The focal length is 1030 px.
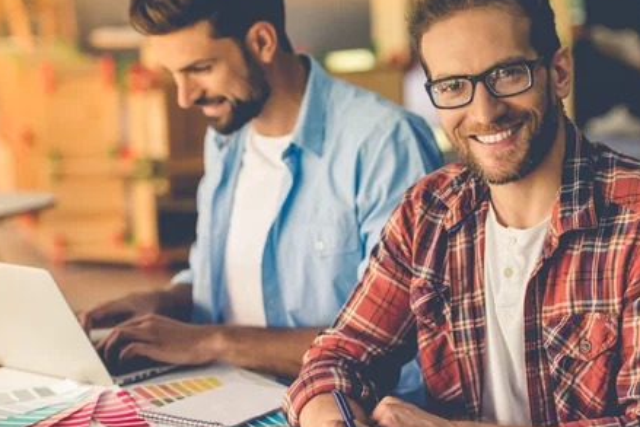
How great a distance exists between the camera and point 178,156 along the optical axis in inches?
205

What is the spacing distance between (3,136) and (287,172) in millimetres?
4730

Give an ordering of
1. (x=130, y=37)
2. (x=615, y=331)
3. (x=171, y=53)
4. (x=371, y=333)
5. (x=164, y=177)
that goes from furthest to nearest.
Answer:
(x=130, y=37)
(x=164, y=177)
(x=171, y=53)
(x=371, y=333)
(x=615, y=331)

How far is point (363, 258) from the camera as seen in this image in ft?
6.65

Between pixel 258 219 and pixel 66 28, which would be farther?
pixel 66 28

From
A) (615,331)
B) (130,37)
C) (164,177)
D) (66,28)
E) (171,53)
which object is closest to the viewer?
(615,331)

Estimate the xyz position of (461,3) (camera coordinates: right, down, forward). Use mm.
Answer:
(193, -287, 1412)

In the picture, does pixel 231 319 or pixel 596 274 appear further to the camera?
pixel 231 319

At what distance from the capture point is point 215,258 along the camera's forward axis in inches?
86.8

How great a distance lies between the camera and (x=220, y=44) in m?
2.10

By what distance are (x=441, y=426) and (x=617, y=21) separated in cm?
713

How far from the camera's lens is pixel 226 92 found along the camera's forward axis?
2.13 metres

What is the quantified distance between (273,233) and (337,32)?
3530 mm

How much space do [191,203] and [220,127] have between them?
3161 millimetres

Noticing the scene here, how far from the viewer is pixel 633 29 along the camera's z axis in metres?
7.83

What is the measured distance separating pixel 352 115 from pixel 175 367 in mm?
640

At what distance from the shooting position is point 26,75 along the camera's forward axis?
5561mm

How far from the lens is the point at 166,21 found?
2.04 metres

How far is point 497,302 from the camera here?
1.45 metres

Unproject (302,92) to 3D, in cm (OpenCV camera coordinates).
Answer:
(-4, -26, 220)

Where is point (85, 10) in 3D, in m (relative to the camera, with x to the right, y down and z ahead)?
(-3.08, -2.66, 13.46)

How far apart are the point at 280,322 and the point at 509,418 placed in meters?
0.73

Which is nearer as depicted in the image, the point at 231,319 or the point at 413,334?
the point at 413,334
